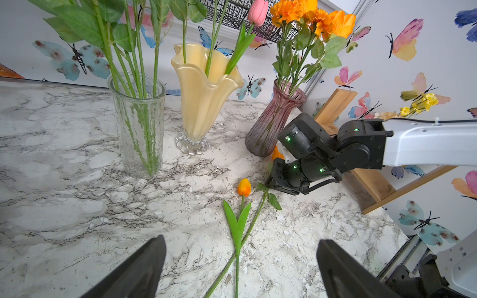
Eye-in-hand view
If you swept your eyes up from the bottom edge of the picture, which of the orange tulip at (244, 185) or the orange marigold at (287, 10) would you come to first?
the orange tulip
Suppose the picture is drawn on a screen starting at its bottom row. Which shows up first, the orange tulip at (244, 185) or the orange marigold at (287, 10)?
the orange tulip
